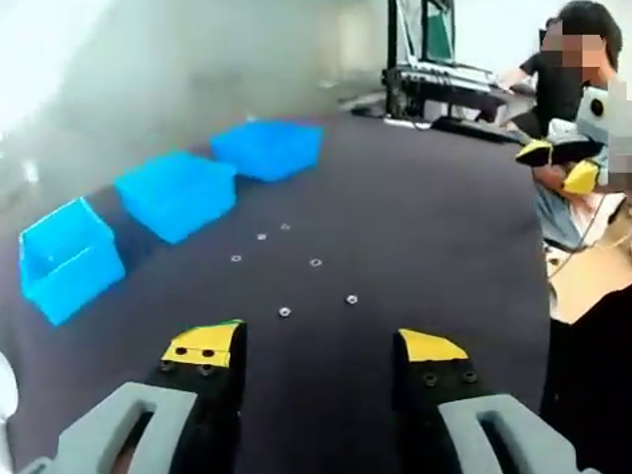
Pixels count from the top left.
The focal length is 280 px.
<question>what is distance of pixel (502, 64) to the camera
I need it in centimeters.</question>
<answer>approximately 242.0 cm</answer>
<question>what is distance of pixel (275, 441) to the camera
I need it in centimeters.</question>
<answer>approximately 14.0 cm</answer>
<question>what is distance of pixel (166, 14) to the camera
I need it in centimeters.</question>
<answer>approximately 39.9 cm</answer>
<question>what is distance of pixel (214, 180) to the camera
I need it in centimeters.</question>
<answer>approximately 30.9 cm</answer>
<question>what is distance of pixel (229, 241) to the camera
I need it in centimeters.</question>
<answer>approximately 29.8 cm</answer>
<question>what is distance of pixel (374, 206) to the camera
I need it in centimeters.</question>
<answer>approximately 34.4 cm</answer>
